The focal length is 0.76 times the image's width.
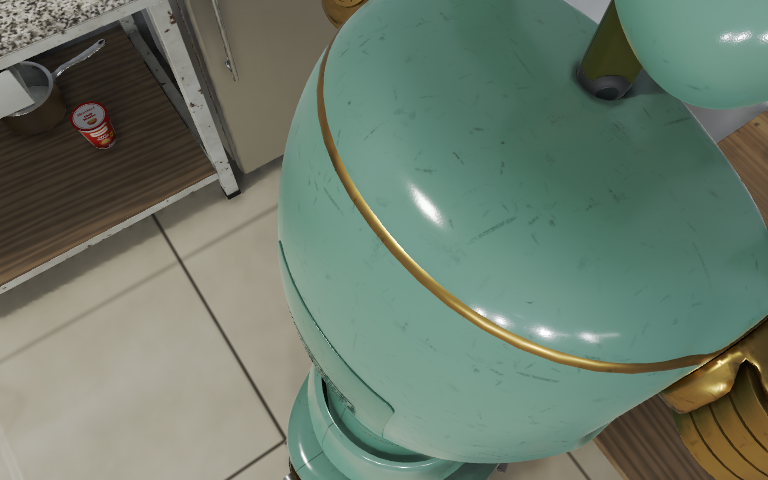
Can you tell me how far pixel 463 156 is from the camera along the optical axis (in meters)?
0.35

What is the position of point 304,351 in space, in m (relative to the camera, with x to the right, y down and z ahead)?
(-0.209, 0.293, 1.553)

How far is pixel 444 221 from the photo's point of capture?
34.3 centimetres

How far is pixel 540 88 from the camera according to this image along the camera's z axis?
39.1 cm

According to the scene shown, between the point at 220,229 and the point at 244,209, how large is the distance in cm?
9.0

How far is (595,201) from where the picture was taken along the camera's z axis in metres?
0.35

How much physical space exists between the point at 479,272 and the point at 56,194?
1508 millimetres

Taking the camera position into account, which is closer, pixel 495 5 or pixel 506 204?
pixel 506 204

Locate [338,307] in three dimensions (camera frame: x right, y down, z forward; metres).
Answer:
(-0.033, 0.049, 0.428)

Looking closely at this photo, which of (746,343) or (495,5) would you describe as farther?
(495,5)

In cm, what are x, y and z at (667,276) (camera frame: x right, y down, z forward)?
(16.4, 2.1, 34.2)

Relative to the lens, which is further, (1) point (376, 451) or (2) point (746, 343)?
(1) point (376, 451)

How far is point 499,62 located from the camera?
0.40m

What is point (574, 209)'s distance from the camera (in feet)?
1.13

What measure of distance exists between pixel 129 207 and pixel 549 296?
1.42m

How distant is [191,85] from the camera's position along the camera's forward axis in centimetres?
128.0

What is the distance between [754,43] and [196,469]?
1.46 metres

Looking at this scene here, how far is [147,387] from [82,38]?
3.437 ft

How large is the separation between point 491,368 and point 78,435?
4.629 feet

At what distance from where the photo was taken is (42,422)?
1455mm

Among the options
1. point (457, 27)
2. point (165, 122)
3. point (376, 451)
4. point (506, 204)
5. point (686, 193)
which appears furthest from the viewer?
point (165, 122)

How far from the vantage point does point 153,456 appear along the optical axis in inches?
56.40

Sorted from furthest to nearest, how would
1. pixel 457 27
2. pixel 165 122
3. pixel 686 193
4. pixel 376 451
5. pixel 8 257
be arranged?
pixel 165 122, pixel 8 257, pixel 376 451, pixel 457 27, pixel 686 193
